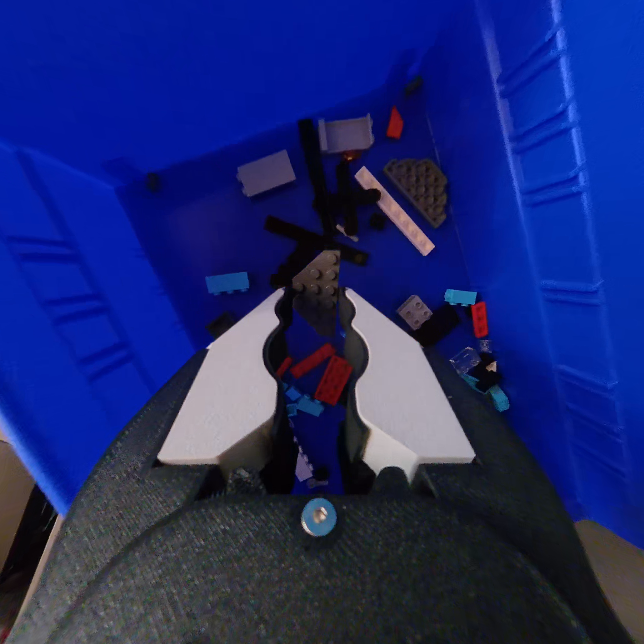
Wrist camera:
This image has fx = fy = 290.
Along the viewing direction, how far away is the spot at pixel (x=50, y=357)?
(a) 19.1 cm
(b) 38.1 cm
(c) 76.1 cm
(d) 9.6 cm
(d)
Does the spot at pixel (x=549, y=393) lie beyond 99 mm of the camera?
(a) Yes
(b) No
(a)
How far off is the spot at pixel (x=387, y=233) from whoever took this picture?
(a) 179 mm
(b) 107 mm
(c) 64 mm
(a)
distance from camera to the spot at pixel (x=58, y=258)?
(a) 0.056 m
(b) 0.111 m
(b)
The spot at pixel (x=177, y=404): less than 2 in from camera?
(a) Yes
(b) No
(b)
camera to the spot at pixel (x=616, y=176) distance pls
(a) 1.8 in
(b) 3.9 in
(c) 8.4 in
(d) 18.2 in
(b)
